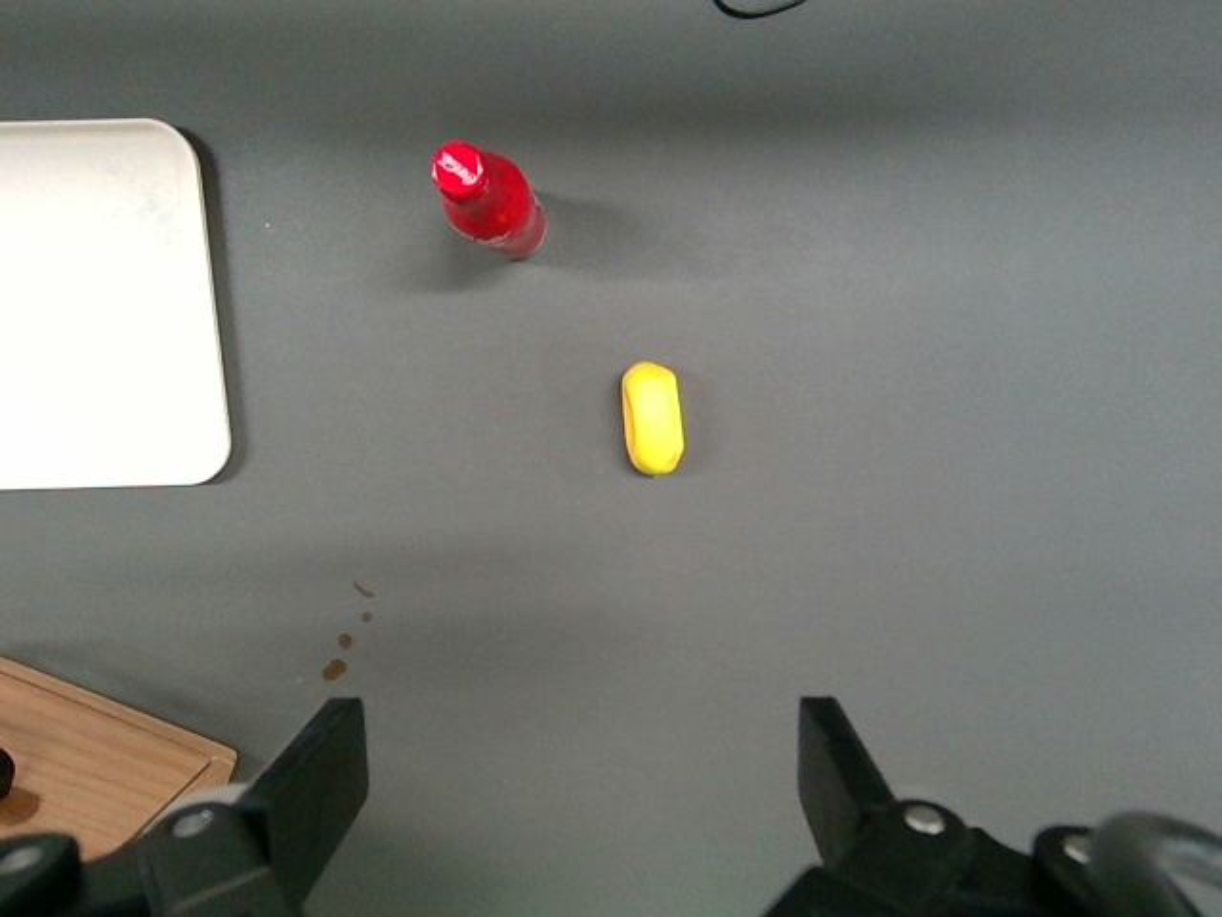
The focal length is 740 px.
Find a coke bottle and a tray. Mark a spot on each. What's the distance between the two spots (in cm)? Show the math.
Coke bottle: pixel (487, 203), depth ~ 38.8 cm
Tray: pixel (96, 306), depth ~ 55.0 cm
Difference in the image plane ~ 32.6 cm
Depth difference = 55.0 - 38.8 = 16.2 cm
Distance = sqrt(difference in the image plane**2 + depth difference**2) = sqrt(32.6**2 + 16.2**2) = 36.4 cm
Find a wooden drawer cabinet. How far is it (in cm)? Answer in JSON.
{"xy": [96, 755], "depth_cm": 54.5}
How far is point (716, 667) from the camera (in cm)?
59.8
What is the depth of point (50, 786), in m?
0.51
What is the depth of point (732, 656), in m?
0.60
